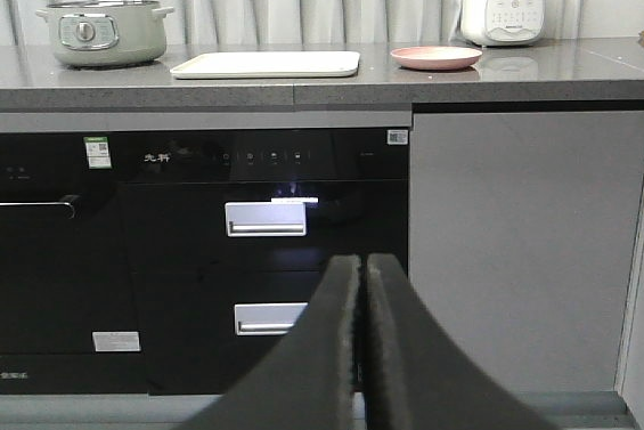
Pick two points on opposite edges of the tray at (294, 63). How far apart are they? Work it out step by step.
Real size ~ 39.4 cm
Edges: (178, 65), (358, 63)
Size in the image = sqrt((358 - 178)**2 + (65 - 63)**2) = 180 px
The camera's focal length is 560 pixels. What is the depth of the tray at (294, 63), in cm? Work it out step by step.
Depth = focal length * real size / size in the image = 560 * 39.4 / 180 = 122.6 cm
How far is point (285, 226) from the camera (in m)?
1.156
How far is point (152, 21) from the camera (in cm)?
128.0
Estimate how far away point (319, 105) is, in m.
1.079
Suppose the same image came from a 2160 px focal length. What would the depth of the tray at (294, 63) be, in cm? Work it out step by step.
Depth = focal length * real size / size in the image = 2160 * 39.4 / 180 = 472.8 cm
